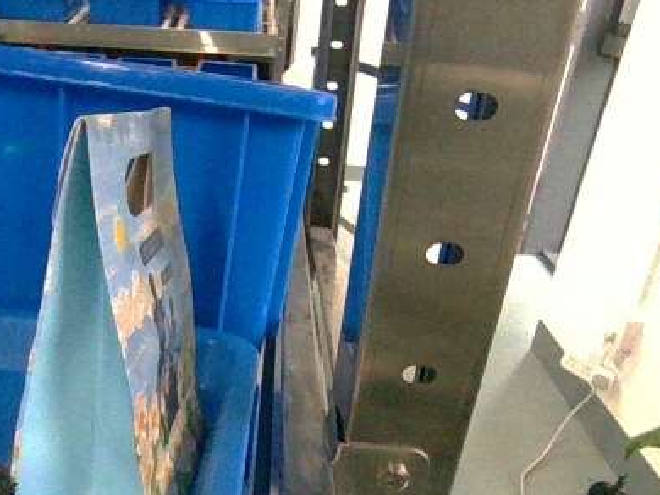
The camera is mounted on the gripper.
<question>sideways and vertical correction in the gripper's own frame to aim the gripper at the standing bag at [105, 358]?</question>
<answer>5.2cm left, then 4.4cm down</answer>
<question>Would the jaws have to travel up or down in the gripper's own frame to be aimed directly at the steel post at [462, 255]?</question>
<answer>down</answer>
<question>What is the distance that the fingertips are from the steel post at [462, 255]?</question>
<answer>15.9cm</answer>
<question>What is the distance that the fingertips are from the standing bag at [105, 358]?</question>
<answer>12.7cm</answer>
